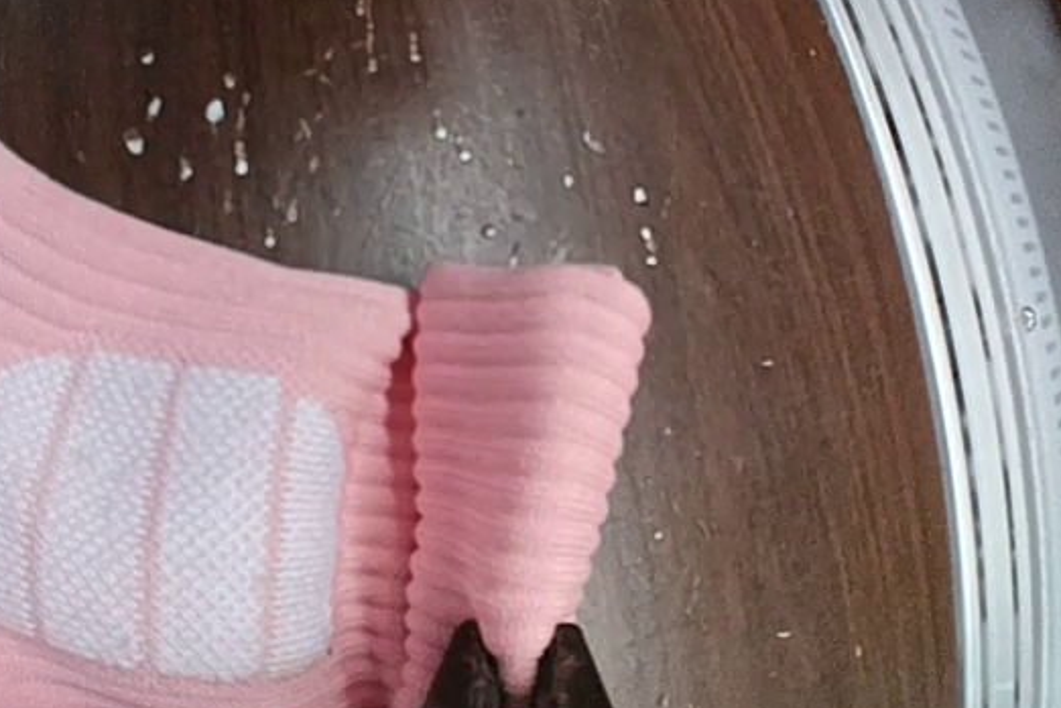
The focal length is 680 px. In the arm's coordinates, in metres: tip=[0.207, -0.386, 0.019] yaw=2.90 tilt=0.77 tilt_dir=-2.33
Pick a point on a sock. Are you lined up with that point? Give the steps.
Sock: pixel (177, 509)
Spot straight below the gripper: (472, 629)
Error right in the image ≈ -0.048 m
Error up in the image ≈ 0.022 m
Image right, in the arm's axes = (cos(yaw), sin(yaw)) = (cos(2.90), sin(2.90)) = (-0.971, 0.239)
Image up, in the arm's axes = (-sin(yaw), cos(yaw)) = (-0.239, -0.971)
Move = error right * image right + error up * image up = -0.048 * (-0.971, 0.239) + 0.022 * (-0.239, -0.971) = (0.041, -0.033) m
New position = tip + move = (0.207, -0.386) + (0.041, -0.033) = (0.248, -0.419) m
Distance to move = sqrt(0.041^2 + (-0.033)^2) = 0.053 m
Lined up (within 0.02 m)? 0.053 >= 0.02, so no
